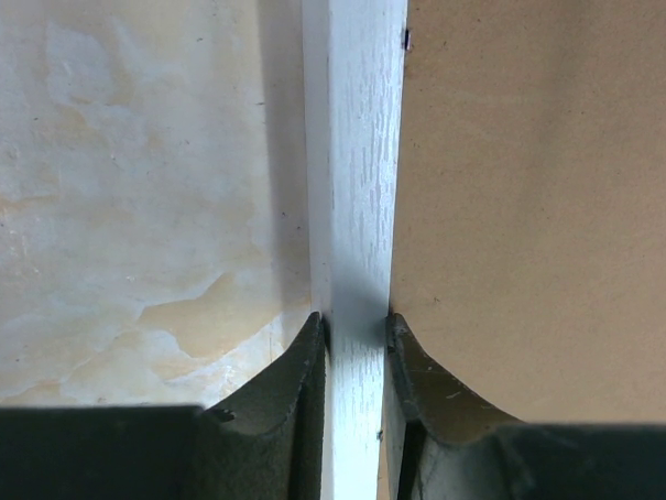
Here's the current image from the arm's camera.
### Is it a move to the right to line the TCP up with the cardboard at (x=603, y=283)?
Yes.

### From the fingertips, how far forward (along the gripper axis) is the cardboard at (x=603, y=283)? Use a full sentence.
Counting only the direction the gripper points, the cardboard at (x=603, y=283) is ahead of the jaw tips by 0.032 m.

